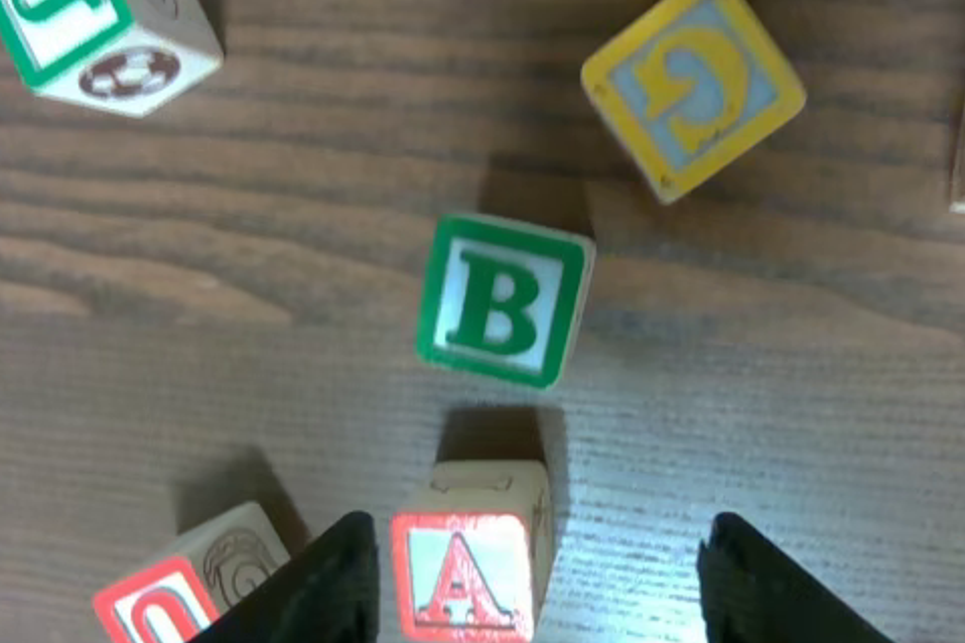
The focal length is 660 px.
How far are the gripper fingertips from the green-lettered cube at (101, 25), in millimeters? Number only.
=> 135
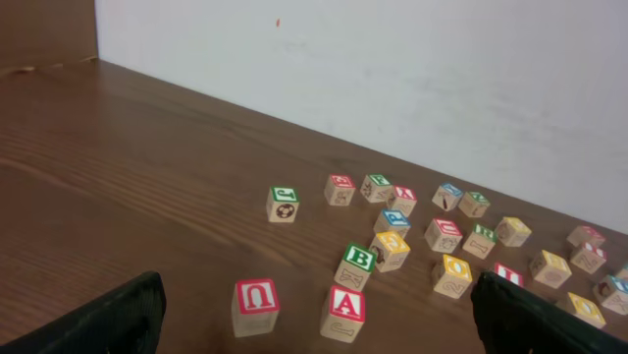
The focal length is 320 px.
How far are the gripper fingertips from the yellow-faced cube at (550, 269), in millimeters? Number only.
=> 432
